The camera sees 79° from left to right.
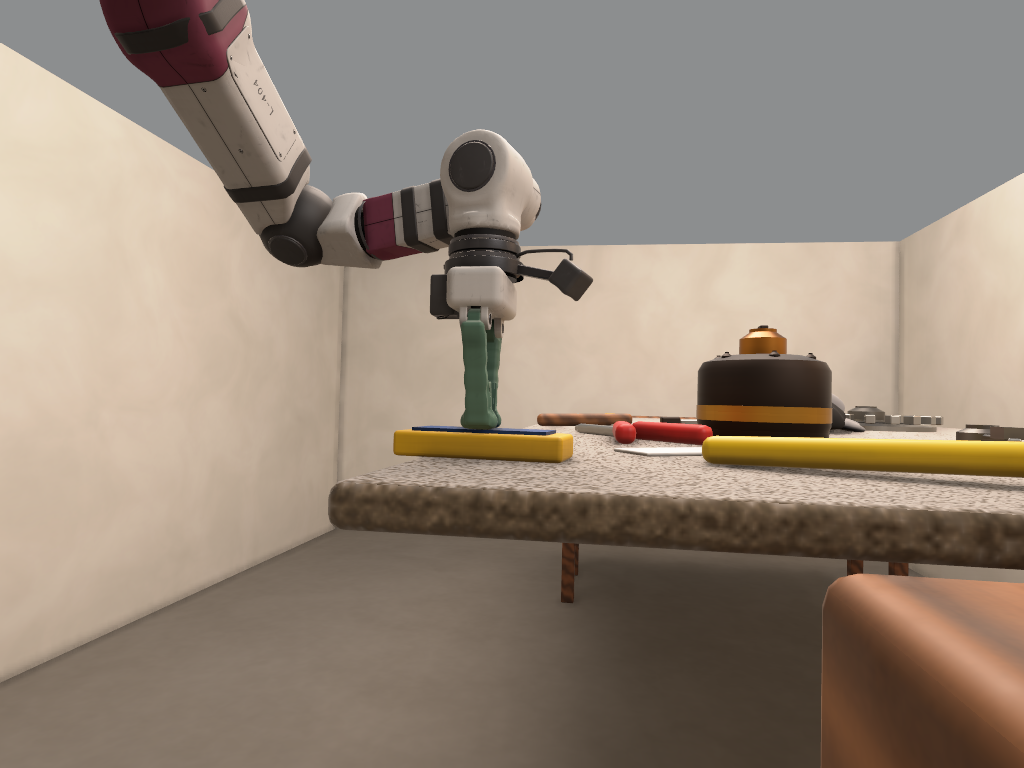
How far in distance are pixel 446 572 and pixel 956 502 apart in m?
2.68

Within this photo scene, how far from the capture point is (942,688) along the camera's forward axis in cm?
12.5

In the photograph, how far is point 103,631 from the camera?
2.01m

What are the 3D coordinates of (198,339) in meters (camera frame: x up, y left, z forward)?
(0.176, 1.238, 2.444)

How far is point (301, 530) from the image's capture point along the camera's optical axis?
3312 millimetres

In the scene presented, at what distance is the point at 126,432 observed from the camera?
2086mm

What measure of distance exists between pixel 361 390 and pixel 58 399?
77.02 inches

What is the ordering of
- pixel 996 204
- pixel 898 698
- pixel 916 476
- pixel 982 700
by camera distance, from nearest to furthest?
1. pixel 982 700
2. pixel 898 698
3. pixel 916 476
4. pixel 996 204

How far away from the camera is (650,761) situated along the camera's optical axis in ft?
4.51

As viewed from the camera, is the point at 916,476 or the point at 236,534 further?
the point at 236,534

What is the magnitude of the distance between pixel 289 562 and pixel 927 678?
10.291 feet

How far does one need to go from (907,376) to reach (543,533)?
3.49m

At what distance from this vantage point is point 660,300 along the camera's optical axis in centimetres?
348.6

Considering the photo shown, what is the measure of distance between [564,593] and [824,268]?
2.27 metres

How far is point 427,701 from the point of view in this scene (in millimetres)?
1621

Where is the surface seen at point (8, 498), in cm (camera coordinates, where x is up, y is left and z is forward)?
(-31.0, 136.4, 167.7)

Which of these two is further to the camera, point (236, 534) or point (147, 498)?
point (236, 534)

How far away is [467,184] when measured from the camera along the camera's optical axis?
0.52 metres

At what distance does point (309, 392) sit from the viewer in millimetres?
3369

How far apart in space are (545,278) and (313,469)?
10.426 feet

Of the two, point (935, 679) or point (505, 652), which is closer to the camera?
point (935, 679)

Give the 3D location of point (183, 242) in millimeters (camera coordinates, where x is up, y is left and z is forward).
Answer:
(536, 1245, 2346)

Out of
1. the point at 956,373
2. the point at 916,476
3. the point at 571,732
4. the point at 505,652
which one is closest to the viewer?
the point at 916,476
